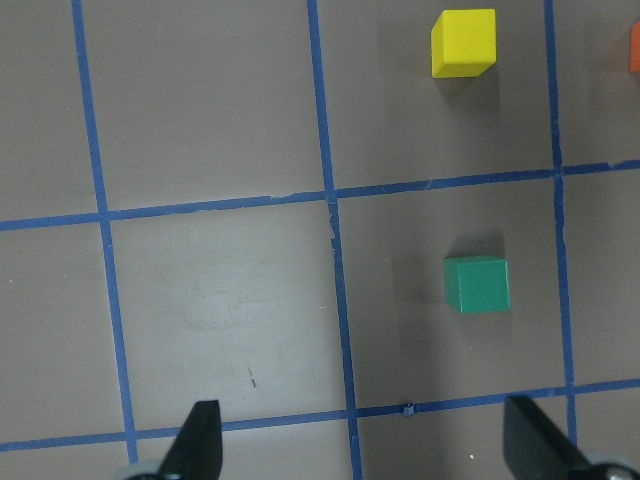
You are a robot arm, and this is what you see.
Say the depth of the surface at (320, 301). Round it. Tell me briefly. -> 0.49 m from the camera.
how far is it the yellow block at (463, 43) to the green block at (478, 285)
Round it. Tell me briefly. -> Roughly 0.23 m.
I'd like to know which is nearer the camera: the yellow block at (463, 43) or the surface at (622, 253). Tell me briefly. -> Should be the yellow block at (463, 43).
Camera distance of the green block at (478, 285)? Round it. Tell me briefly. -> About 0.44 m from the camera.
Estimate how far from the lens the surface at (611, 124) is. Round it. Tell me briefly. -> About 0.49 m.
